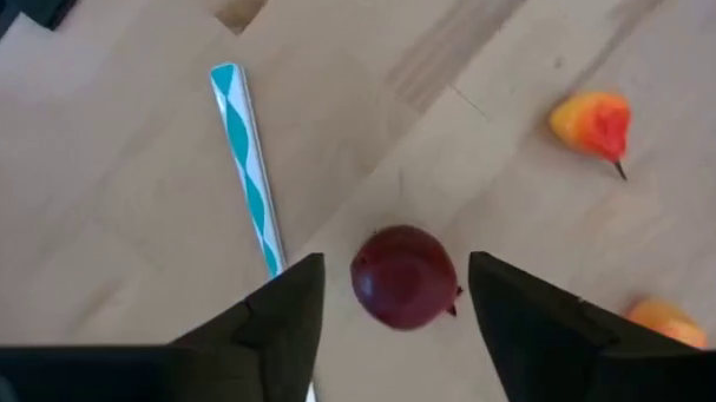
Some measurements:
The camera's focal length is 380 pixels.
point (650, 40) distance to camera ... 18.1 cm
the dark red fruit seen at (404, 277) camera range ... 16.1 cm
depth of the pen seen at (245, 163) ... 19.1 cm
